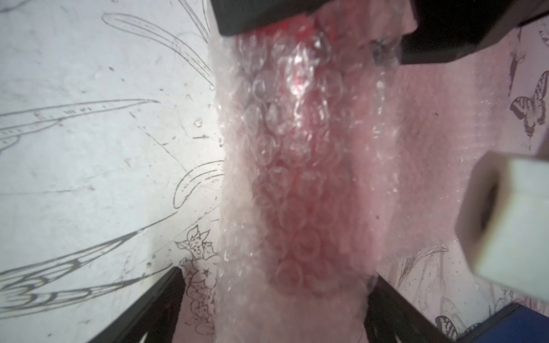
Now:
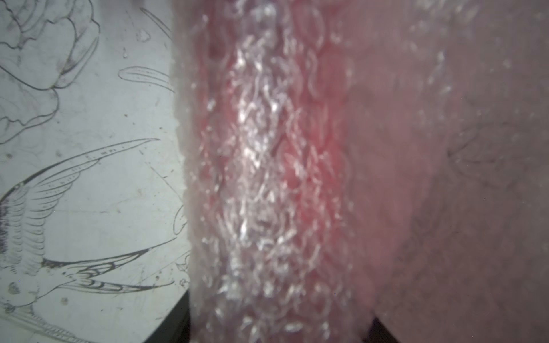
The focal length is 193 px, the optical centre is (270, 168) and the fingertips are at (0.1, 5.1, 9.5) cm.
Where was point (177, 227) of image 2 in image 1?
[178, 200]
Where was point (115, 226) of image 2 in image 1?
[84, 208]
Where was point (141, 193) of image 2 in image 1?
[130, 163]
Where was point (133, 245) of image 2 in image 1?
[113, 230]
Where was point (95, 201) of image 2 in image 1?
[48, 177]
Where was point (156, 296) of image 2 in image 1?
[146, 288]
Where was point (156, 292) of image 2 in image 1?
[146, 283]
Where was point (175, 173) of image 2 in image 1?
[177, 140]
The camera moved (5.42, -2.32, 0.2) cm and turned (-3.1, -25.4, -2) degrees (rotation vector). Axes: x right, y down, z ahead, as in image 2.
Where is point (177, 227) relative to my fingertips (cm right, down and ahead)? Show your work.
Same point in image 1: (178, 200)
Lens distortion: small
With the camera's turn undone = (178, 200) rotated by (3.1, 25.4, 2) degrees = (269, 185)
Parallax in x = 269 - 177 = 92 px
Pixels from centre = 269 - 270 = -1 px
Depth = (focal length * move right - pixels from centre * move ahead) / parallax = (193 * 5.42 - (-1) * 0.2) / 92 = (1046.06 - (-0.2)) / 92 = 1046.26 / 92 = 11.4 cm
Right of the camera ≈ -5.5 cm
Down from the camera ≈ 3.2 cm
Offset = (right, down, depth) - fingertips = (-5.5, 3.2, 11.4) - (0.1, 5.1, 9.5) = (-5.6, -1.9, 1.9) cm
Between the fingers? no
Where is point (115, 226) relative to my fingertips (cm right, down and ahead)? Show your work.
Same point in image 1: (84, 208)
Lens distortion: small
With the camera's turn undone = (84, 208) rotated by (3.1, 25.4, 2) degrees = (205, 185)
Parallax in x = 205 - 115 = 90 px
Pixels from centre = 205 - 270 = -65 px
Depth = (focal length * move right - pixels from centre * move ahead) / parallax = (193 * 5.42 - (-65) * 0.2) / 90 = (1046.06 - (-13)) / 90 = 1059.06 / 90 = 11.8 cm
Right of the camera ≈ -9.5 cm
Down from the camera ≈ 3.3 cm
Offset = (right, down, depth) - fingertips = (-9.5, 3.3, 11.8) - (0.1, 5.1, 9.5) = (-9.6, -1.8, 2.3) cm
Between the fingers? no
